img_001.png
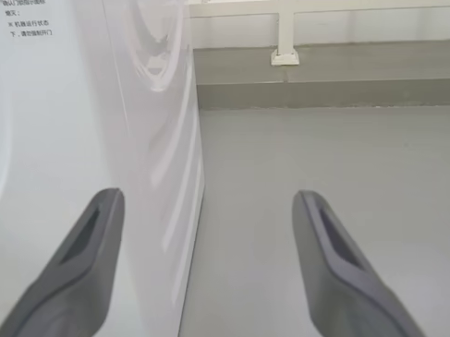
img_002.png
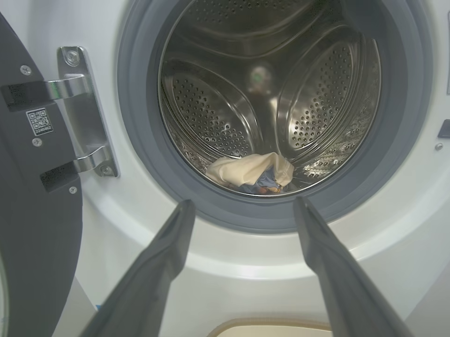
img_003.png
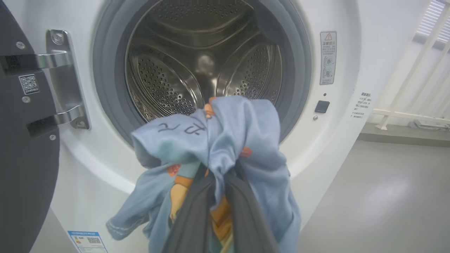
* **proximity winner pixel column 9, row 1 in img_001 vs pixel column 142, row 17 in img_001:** pixel column 9, row 1 in img_001
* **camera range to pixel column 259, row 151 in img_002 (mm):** 665
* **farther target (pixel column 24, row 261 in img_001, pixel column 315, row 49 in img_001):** pixel column 315, row 49 in img_001
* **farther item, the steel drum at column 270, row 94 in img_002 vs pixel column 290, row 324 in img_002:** steel drum at column 270, row 94 in img_002
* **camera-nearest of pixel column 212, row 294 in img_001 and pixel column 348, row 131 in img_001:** pixel column 212, row 294 in img_001
